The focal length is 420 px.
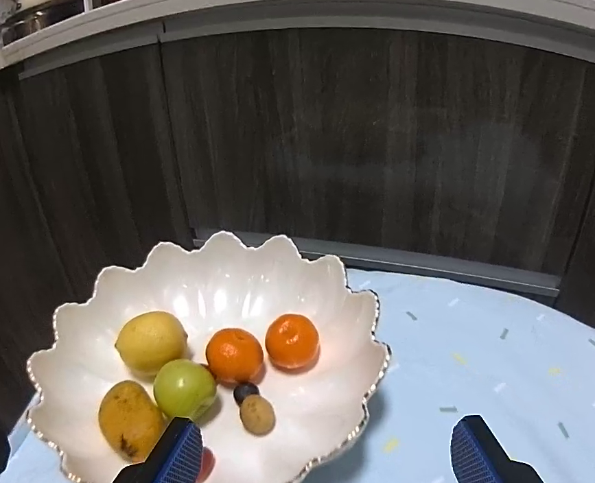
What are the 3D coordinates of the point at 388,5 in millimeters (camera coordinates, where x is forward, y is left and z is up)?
(430, -97, 278)

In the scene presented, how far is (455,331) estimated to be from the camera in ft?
1.237

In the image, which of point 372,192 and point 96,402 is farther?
point 372,192

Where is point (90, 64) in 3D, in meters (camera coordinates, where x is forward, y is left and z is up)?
(0.578, 0.328, 0.293)

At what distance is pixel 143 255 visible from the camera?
0.753 meters

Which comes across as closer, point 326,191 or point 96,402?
point 96,402

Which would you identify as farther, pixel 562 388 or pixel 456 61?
pixel 456 61

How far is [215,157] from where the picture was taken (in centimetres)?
60.3

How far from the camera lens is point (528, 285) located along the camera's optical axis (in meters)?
0.536

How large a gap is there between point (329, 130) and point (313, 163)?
0.053 m

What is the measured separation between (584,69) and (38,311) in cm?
104.3

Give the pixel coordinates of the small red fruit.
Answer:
(208, 465)

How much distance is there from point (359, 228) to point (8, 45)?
70.6cm

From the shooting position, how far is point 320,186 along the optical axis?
57.9 cm

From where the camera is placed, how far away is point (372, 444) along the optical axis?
0.282 meters

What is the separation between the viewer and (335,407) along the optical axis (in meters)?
0.293

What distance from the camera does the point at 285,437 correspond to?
28.6cm

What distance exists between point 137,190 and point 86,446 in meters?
0.495
